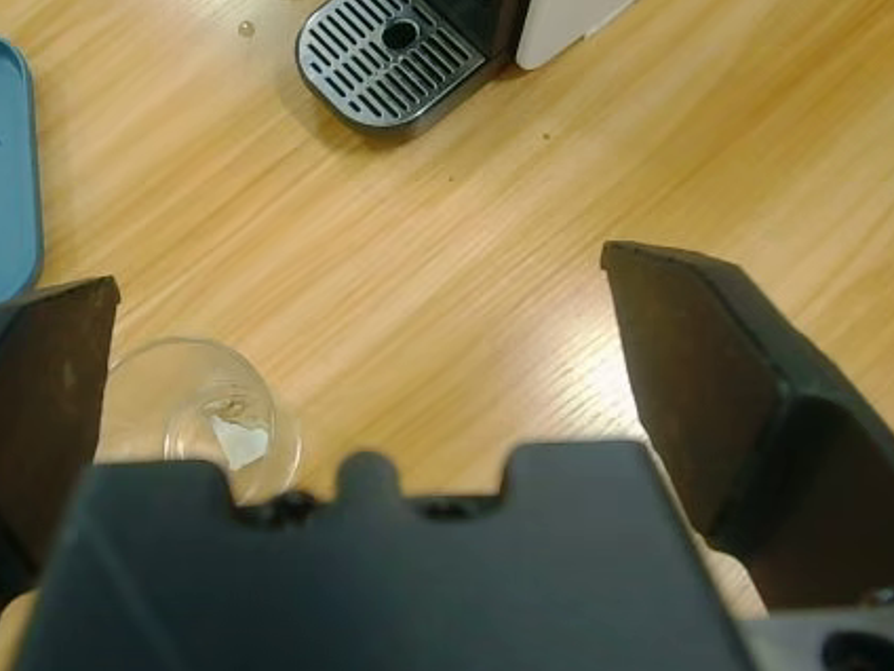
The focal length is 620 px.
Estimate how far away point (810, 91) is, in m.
0.331
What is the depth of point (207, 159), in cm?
34.2
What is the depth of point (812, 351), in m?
0.078
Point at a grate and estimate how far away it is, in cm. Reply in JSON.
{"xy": [378, 51], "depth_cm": 32.3}
